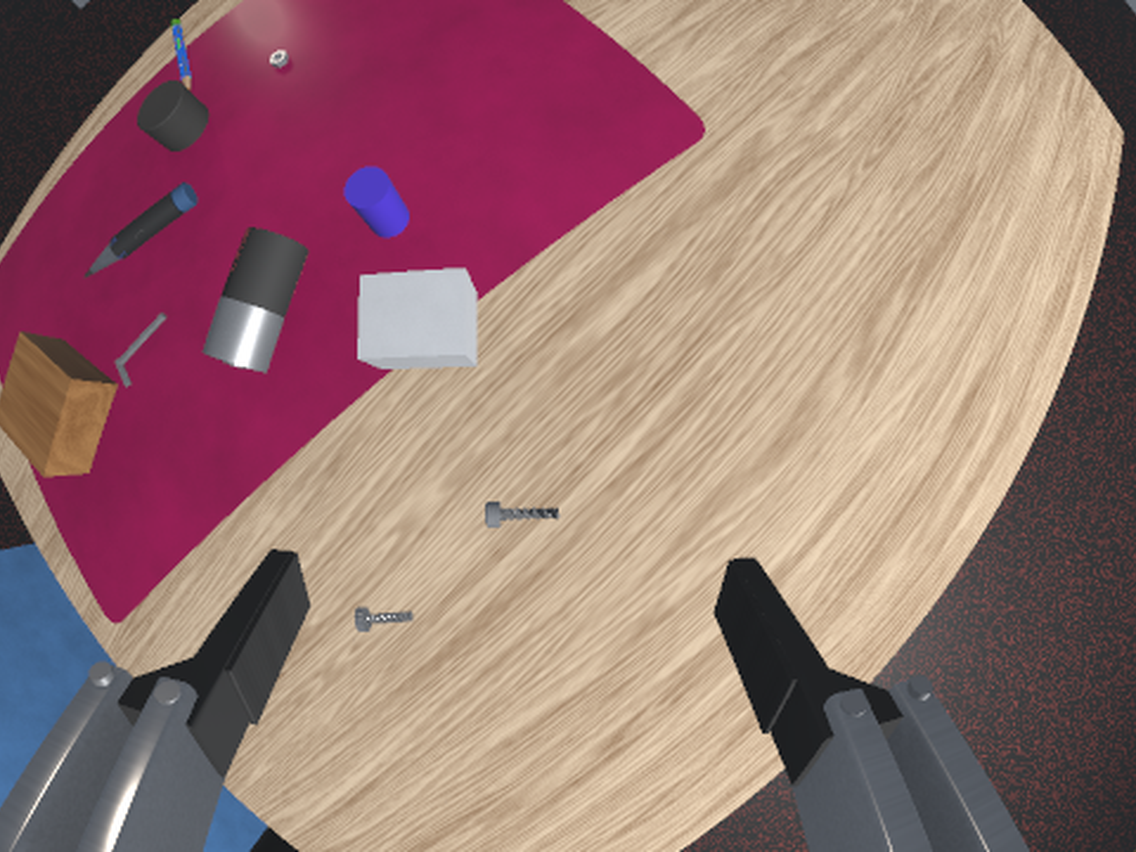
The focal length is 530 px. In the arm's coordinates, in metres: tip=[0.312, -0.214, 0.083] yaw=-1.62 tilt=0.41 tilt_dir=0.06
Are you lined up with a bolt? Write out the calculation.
Bolt: at (514, 514)
Going straight down, the gripper lands at: (527, 510)
Error right in the picture ≈ -0.005 m
Error up in the picture ≈ -0.002 m
Picture right, in the arm's axes = (cos(yaw), sin(yaw)) = (cos(-1.62), sin(-1.62)) = (-0.049, -0.999)
Picture up, in the arm's axes = (-sin(yaw), cos(yaw)) = (0.999, -0.049)
Move = error right × picture right + error up × picture up = -0.005 × (-0.049, -0.999) + (-0.002) × (0.999, -0.049) = (-0.002, 0.005) m
Target = tip + move = (0.312, -0.214) + (-0.002, 0.005) = (0.310, -0.209) m
Distance to move = √((-0.002)² + 0.005²) = 0.005 m
Lined up (within 0.02 m)? 0.005 < 0.02, so yes
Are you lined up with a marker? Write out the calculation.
Marker: at (145, 226)
Going straight down, the gripper lands at: (527, 510)
Error right in the picture ≈ -0.211 m
Error up in the picture ≈ 0.144 m
Picture right, in the arm's axes = (cos(yaw), sin(yaw)) = (cos(-1.62), sin(-1.62)) = (-0.049, -0.999)
Picture up, in the arm's axes = (-sin(yaw), cos(yaw)) = (0.999, -0.049)
Move = error right × picture right + error up × picture up = -0.211 × (-0.049, -0.999) + 0.144 × (0.999, -0.049) = (0.154, 0.204) m
Target = tip + move = (0.312, -0.214) + (0.154, 0.204) = (0.466, -0.010) m
Distance to move = √(0.154² + 0.204²) = 0.256 m
Lined up (within 0.02 m)? 0.256 ≥ 0.02, so no
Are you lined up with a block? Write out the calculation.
Block: at (417, 320)
Going straight down, the gripper lands at: (527, 510)
Error right in the picture ≈ -0.042 m
Error up in the picture ≈ 0.075 m
Picture right, in the arm's axes = (cos(yaw), sin(yaw)) = (cos(-1.62), sin(-1.62)) = (-0.049, -0.999)
Picture up, in the arm's axes = (-sin(yaw), cos(yaw)) = (0.999, -0.049)
Move = error right × picture right + error up × picture up = -0.042 × (-0.049, -0.999) + 0.075 × (0.999, -0.049) = (0.077, 0.038) m
Target = tip + move = (0.312, -0.214) + (0.077, 0.038) = (0.389, -0.176) m
Distance to move = √(0.077² + 0.038²) = 0.086 m
Lined up (within 0.02 m)? 0.086 ≥ 0.02, so no
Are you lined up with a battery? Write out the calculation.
Battery: at (256, 299)
Going straight down, the gripper lands at: (527, 510)
Error right in the picture ≈ -0.118 m
Error up in the picture ≈ 0.089 m
Picture right, in the arm's axes = (cos(yaw), sin(yaw)) = (cos(-1.62), sin(-1.62)) = (-0.049, -0.999)
Picture up, in the arm's axes = (-sin(yaw), cos(yaw)) = (0.999, -0.049)
Move = error right × picture right + error up × picture up = -0.118 × (-0.049, -0.999) + 0.089 × (0.999, -0.049) = (0.095, 0.114) m
Target = tip + move = (0.312, -0.214) + (0.095, 0.114) = (0.407, -0.100) m
Distance to move = √(0.095² + 0.114²) = 0.148 m
Lined up (within 0.02 m)? 0.148 ≥ 0.02, so no
